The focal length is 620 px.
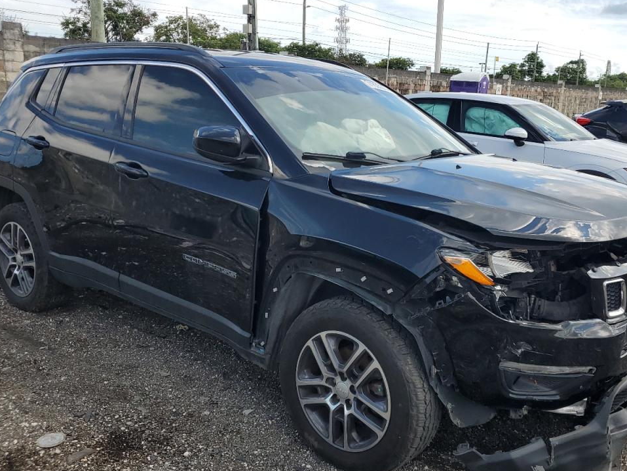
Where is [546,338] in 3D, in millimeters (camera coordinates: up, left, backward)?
(-386, -870, -2264)

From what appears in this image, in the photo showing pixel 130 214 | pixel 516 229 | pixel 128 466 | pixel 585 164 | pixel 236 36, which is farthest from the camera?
pixel 236 36

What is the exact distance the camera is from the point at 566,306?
7.83 ft

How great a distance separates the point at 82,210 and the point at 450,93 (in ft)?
19.1

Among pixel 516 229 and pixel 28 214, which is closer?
pixel 516 229

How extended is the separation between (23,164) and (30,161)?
0.09 meters

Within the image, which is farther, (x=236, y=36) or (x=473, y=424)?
(x=236, y=36)

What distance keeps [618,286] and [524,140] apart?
17.1ft

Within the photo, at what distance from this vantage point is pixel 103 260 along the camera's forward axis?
3.97 meters

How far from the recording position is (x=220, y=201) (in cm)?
321

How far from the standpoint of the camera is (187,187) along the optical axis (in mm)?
3373

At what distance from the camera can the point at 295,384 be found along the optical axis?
2.95m

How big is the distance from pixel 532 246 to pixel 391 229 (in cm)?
57

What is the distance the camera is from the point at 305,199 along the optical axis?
2916 millimetres

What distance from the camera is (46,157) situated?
14.1 feet

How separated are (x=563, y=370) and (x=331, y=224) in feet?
3.73

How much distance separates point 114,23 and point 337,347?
33043 millimetres

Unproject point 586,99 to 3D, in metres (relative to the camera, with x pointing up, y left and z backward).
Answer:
(7.69, -15.42, -34.52)

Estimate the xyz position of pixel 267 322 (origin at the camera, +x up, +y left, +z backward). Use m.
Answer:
(-0.43, 0.22, -3.08)

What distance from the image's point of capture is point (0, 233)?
4.85 metres

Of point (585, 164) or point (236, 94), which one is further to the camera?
point (585, 164)

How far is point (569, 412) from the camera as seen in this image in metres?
2.45

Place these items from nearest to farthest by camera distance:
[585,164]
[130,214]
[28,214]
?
[130,214], [28,214], [585,164]
